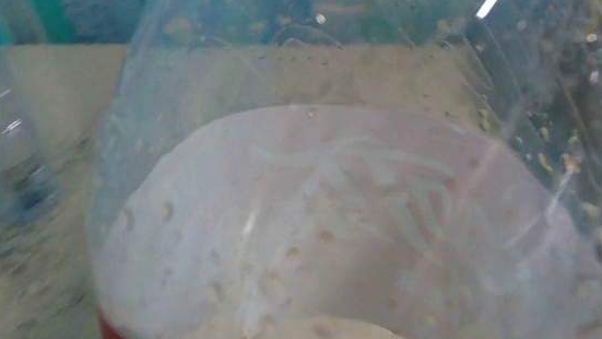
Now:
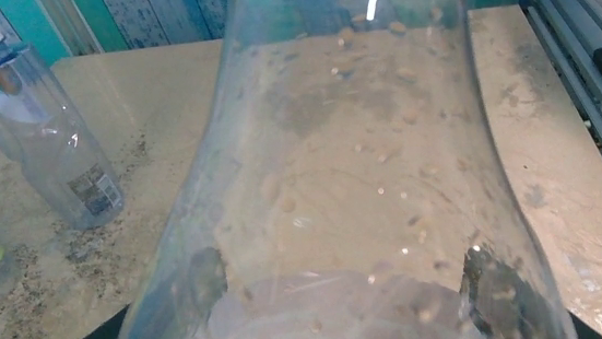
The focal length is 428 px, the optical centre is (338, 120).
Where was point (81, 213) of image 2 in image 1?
[11, 205]
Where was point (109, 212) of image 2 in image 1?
[43, 207]
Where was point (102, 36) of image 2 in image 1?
[49, 27]
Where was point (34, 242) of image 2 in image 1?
out of view
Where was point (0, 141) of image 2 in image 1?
out of view
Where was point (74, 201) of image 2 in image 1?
[6, 192]
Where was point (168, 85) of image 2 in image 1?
[117, 84]
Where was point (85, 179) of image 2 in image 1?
[20, 170]
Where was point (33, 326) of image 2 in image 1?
out of view
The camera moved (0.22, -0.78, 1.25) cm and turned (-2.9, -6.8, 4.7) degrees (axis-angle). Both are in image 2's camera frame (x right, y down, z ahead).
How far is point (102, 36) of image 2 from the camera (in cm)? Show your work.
Same point in image 1: (49, 27)
Lens distortion: small
With the camera's turn undone = (49, 27) rotated by (2.9, 6.8, -4.7) degrees = (108, 32)
Shift in x = 108 − 102 = 6 px, too small to triangulate
Depth ≈ 73.8 cm
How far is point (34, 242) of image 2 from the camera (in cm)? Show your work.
Same point in image 1: out of view, so can't triangulate
Depth ≈ 36.4 cm
